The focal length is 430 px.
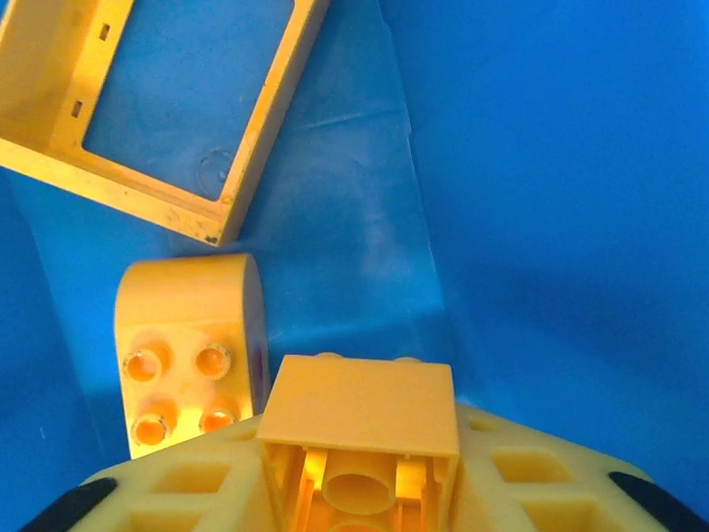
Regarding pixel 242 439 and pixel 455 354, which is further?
pixel 455 354

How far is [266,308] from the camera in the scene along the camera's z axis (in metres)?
0.145

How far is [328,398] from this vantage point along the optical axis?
0.071 metres

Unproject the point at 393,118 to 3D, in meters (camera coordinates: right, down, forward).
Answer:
(0.012, -0.049, 0.142)

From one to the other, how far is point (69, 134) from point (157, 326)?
0.072m

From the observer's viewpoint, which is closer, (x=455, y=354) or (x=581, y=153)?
(x=581, y=153)

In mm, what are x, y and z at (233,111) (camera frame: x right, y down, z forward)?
(-39, -49, 136)

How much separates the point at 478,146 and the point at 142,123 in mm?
103

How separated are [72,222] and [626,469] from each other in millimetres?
156

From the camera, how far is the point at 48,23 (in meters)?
0.113

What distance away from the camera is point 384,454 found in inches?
2.67

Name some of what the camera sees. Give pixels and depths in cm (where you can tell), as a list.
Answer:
- rounded orange brick [188, 355]: 10.7 cm
- blue bin [554, 166]

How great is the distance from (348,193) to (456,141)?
0.046 meters

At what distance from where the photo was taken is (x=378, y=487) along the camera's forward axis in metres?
0.073

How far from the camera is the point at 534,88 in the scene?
2.80 inches

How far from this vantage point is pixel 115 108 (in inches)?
5.22

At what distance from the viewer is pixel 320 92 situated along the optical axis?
140 millimetres

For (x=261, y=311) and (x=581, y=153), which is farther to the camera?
(x=261, y=311)
